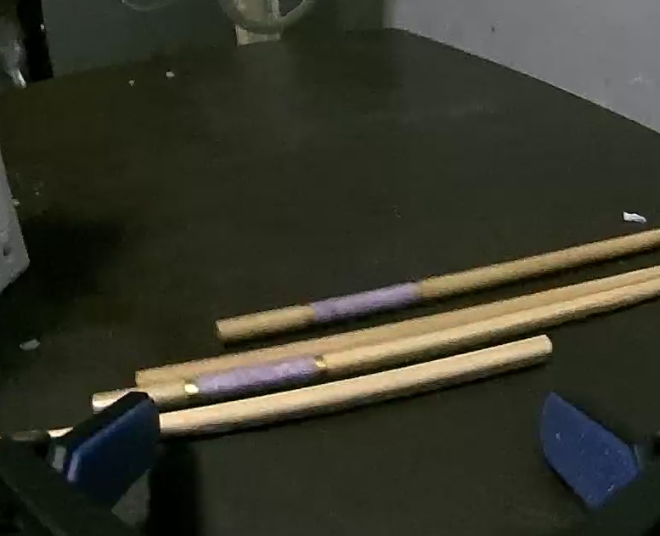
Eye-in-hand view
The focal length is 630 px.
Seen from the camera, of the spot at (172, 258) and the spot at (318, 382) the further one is the spot at (172, 258).
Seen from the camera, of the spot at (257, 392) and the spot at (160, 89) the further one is the spot at (160, 89).
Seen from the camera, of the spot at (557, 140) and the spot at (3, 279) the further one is the spot at (557, 140).
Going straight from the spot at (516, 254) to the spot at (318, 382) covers 4.1 inches.
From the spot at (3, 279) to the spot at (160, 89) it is 12.9 inches.
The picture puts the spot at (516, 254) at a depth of 9.5 inches.
